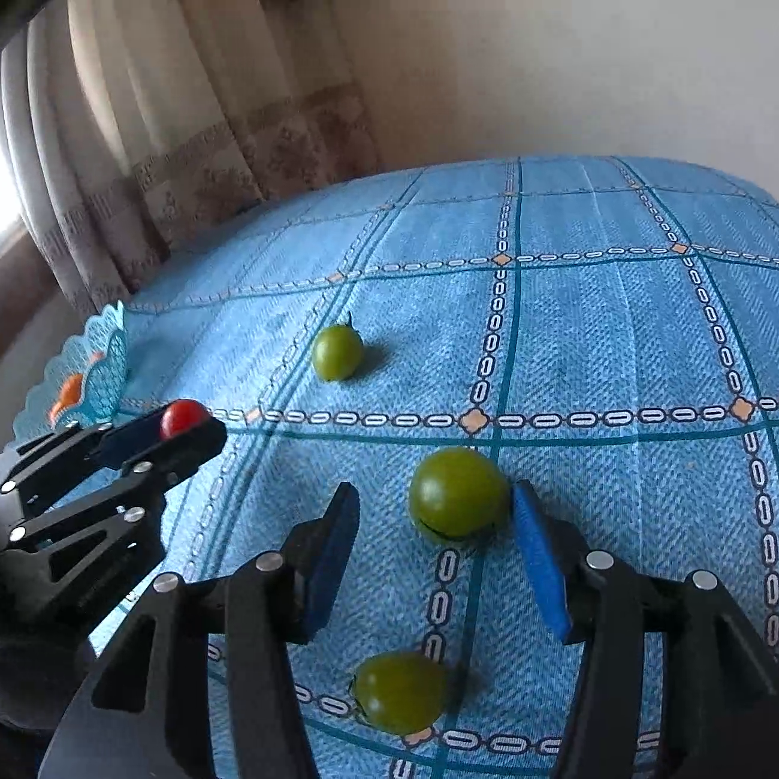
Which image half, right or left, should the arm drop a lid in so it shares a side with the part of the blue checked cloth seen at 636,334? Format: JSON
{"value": "right"}
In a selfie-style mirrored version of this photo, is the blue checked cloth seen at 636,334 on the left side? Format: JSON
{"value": "yes"}
